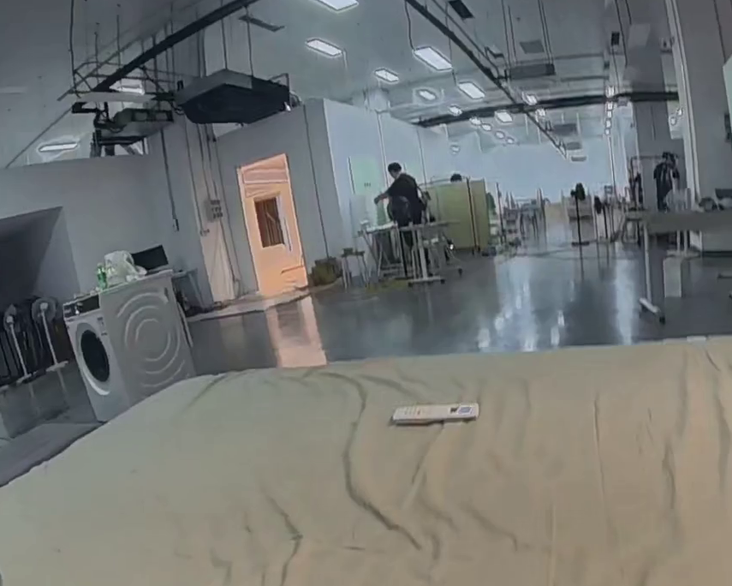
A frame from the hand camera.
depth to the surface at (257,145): 312.3 in
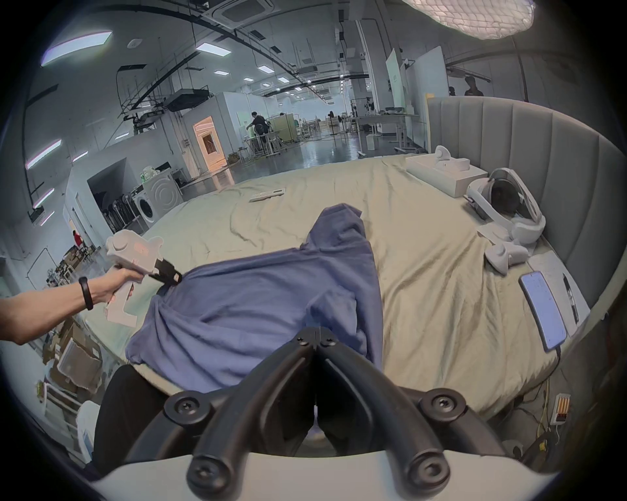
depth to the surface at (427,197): 19.6 in
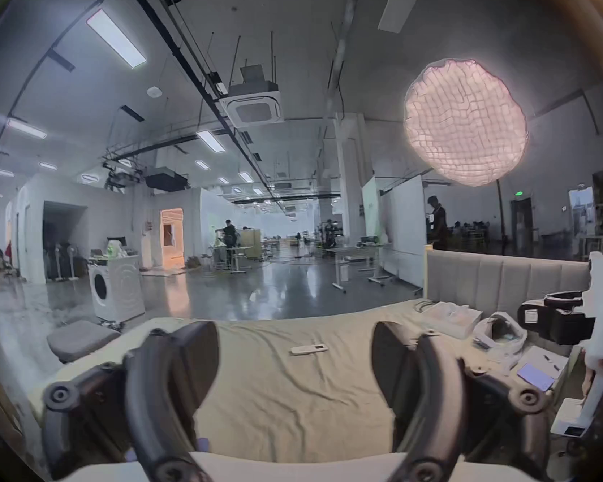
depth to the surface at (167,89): 143.0 in
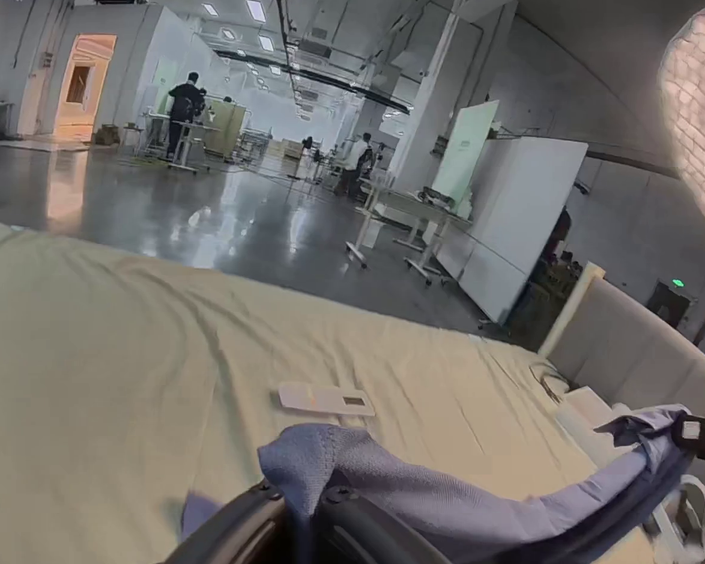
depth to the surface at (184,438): 13.2 in
